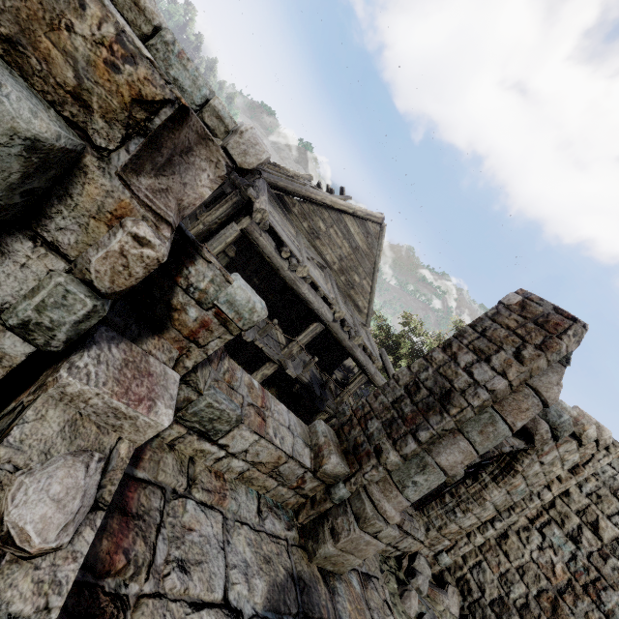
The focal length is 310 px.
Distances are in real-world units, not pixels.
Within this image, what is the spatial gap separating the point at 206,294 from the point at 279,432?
2666mm

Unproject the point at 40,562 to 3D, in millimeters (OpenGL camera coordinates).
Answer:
(-1342, -1260, -1542)

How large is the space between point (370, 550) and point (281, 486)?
1.83 m

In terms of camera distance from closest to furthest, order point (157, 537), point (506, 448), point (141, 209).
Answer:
point (141, 209)
point (157, 537)
point (506, 448)

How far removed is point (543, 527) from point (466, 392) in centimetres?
567

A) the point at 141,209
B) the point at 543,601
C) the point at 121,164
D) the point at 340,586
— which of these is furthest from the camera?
the point at 543,601

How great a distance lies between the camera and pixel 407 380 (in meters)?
5.61

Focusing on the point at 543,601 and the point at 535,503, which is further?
the point at 535,503

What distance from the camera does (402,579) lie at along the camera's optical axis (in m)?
6.79

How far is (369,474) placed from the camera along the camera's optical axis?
489 cm

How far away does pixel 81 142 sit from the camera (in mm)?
1371

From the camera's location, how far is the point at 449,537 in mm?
7738

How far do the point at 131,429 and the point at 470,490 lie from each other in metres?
8.03

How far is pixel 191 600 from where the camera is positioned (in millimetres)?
2838

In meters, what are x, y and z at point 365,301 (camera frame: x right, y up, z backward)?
(2.59, 0.38, -14.42)

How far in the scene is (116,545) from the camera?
8.57 ft

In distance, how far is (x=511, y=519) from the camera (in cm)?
767

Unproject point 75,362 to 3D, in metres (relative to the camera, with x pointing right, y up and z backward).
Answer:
(-1.42, -0.32, -1.89)

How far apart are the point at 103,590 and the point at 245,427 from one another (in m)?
1.92

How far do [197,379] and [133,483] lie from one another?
1141 millimetres

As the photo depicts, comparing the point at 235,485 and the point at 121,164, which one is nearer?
the point at 121,164

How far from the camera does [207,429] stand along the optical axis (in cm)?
378

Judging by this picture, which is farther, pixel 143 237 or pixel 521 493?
pixel 521 493
